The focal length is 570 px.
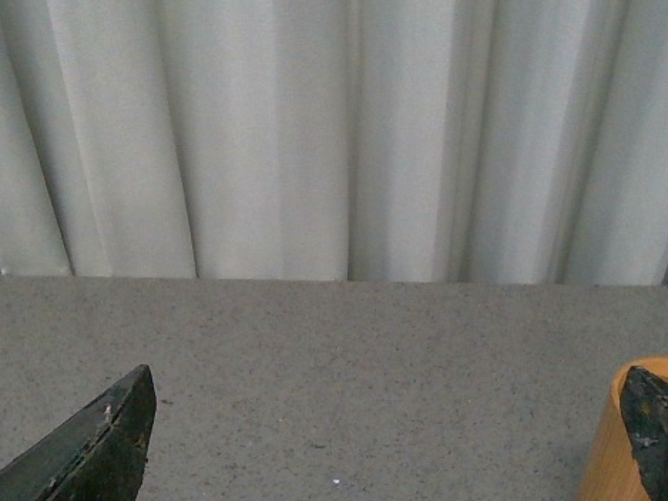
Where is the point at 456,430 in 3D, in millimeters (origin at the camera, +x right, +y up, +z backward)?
(97, -143, -448)

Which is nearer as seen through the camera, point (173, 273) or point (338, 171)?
point (338, 171)

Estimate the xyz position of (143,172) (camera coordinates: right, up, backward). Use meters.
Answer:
(-0.190, 0.077, -0.563)

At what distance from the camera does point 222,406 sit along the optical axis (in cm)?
47.0

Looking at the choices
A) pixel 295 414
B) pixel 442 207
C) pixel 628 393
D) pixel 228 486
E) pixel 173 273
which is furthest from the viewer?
pixel 173 273

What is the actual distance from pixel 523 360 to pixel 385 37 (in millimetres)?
326

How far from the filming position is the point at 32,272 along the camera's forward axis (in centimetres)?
63.8

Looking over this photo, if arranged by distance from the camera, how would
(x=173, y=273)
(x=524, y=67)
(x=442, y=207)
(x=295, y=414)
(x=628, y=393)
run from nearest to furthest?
(x=628, y=393) < (x=295, y=414) < (x=524, y=67) < (x=442, y=207) < (x=173, y=273)

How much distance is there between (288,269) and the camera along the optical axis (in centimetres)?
62.8

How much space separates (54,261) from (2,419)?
0.727ft

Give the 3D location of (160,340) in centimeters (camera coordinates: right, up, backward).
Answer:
(-16.7, -8.7, -54.1)

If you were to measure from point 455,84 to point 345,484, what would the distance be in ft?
1.185

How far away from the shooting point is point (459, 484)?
0.406 metres

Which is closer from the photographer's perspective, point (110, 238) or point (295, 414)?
point (295, 414)

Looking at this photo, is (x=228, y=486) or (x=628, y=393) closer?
(x=628, y=393)

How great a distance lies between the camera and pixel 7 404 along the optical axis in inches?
18.55

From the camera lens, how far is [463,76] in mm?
530

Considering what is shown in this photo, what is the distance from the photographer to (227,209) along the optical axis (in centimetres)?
60.7

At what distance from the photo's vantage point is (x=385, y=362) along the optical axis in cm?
51.6

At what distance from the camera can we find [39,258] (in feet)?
2.058

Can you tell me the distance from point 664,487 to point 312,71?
1.574ft

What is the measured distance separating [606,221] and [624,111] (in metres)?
0.122

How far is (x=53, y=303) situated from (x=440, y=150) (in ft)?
1.408
